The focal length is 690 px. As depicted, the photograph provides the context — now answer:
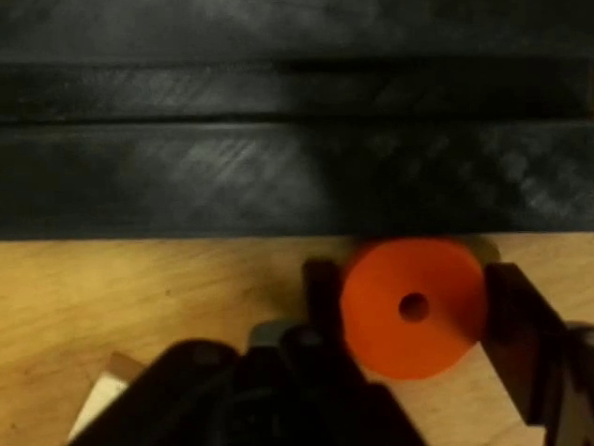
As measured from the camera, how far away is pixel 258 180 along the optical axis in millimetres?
149

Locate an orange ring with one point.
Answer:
[413,341]

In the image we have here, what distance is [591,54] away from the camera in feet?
0.468

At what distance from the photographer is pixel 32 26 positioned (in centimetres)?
13.8

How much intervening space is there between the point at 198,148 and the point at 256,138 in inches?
0.50

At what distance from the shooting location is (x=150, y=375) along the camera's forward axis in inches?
4.47

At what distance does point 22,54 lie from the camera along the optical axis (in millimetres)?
139

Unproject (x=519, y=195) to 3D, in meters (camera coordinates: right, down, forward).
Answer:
(0.049, -0.006, 0.151)

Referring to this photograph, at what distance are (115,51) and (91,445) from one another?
8.0cm

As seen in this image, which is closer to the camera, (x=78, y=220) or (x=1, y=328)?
(x=78, y=220)

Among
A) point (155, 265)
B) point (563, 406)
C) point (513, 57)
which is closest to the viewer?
point (563, 406)

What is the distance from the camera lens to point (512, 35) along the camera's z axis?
141 millimetres

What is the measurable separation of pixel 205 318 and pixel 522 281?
0.076 meters

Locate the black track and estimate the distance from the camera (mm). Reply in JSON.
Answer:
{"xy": [266, 86], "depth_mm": 153}

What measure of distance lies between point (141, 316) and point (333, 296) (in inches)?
2.10

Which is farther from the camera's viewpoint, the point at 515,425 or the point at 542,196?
the point at 515,425

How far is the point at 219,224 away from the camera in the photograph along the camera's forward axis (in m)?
0.151

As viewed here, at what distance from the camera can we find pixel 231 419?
11.6cm

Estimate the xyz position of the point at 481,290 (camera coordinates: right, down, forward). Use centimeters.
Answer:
(4.2, 1.5, 15.8)
